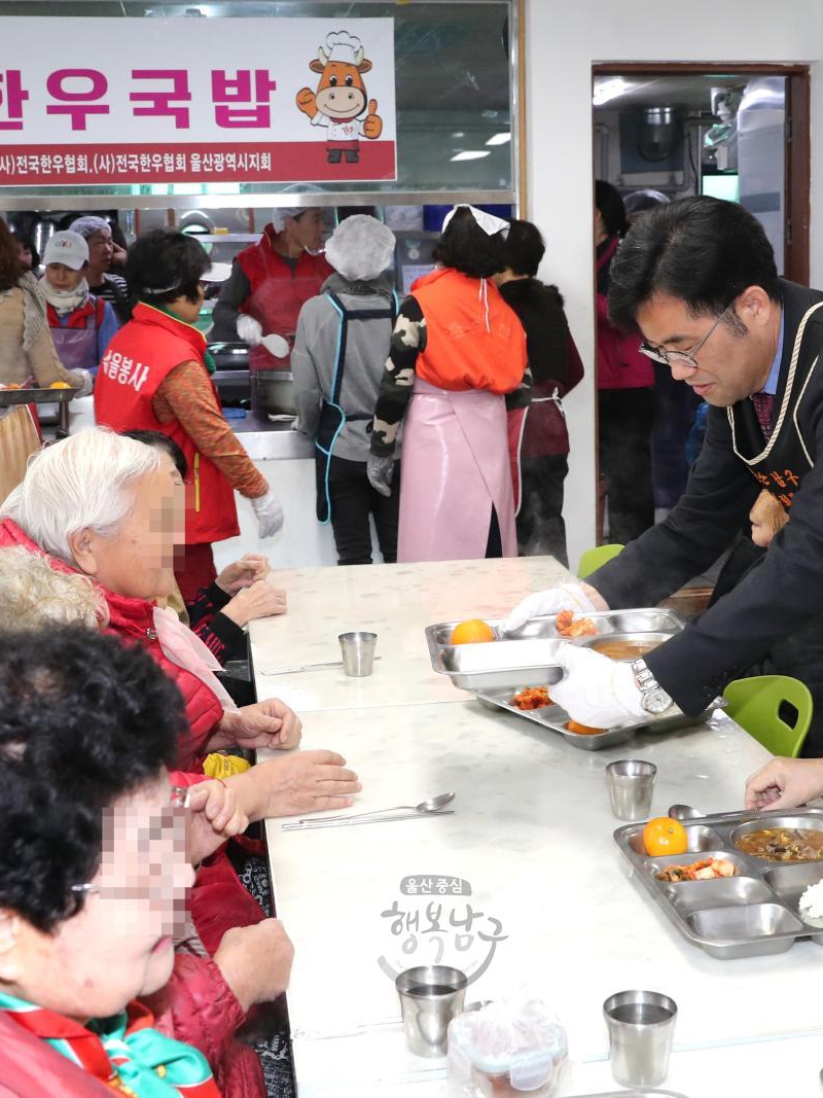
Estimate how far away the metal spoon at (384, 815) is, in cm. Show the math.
Edges: (285, 829), (455, 798)
Physical size across the line of sight ≈ 25.3 cm
Size in pixels = √((455 - 285)² + (829 - 798)²) = 173 px
Focal length ≈ 1380 px
Distance from the camera = focal length · physical size / size in pixels = 1380 · 25.3 / 173 = 201.8 cm
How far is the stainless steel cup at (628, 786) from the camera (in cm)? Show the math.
Edges: (630, 759), (630, 822)
Physical size across the line of sight ≈ 8.9 cm
Size in pixels = 822 - 759 = 63 px
Distance from the camera = focal length · physical size / size in pixels = 1380 · 8.9 / 63 = 195.0 cm
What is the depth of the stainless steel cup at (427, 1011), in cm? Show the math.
Edges: (431, 965), (431, 1057)
Physical size across the line of sight ≈ 9.2 cm
Size in pixels = 1057 - 965 = 92 px
Distance from the camera = focal length · physical size / size in pixels = 1380 · 9.2 / 92 = 138.0 cm
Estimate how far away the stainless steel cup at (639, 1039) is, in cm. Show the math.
Edges: (639, 989), (639, 1089)
Physical size across the line of sight ≈ 9.5 cm
Size in pixels = 1089 - 989 = 100 px
Distance from the camera = focal length · physical size / size in pixels = 1380 · 9.5 / 100 = 131.1 cm
